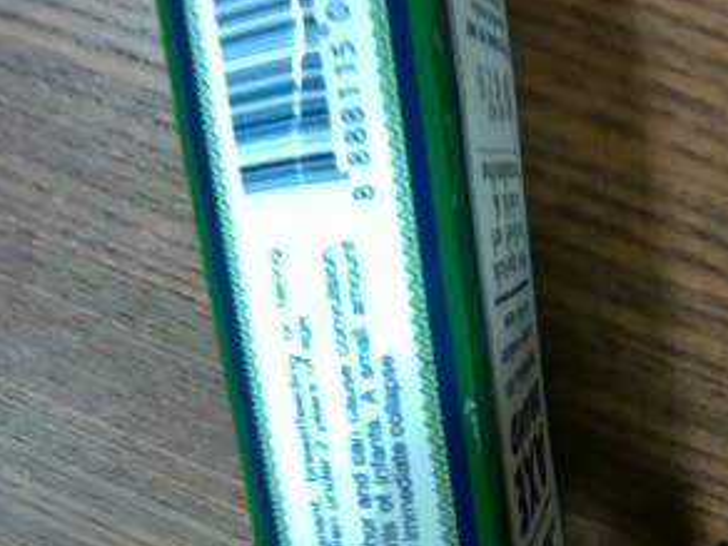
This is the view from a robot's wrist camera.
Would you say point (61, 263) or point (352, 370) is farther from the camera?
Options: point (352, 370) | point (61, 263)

point (61, 263)

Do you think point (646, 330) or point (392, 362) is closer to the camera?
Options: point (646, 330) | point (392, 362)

point (392, 362)

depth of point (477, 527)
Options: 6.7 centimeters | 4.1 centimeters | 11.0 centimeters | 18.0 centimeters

6.7 centimeters

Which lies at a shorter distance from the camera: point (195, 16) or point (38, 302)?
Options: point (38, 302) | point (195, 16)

point (195, 16)

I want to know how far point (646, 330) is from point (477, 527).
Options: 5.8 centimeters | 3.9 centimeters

3.9 centimeters

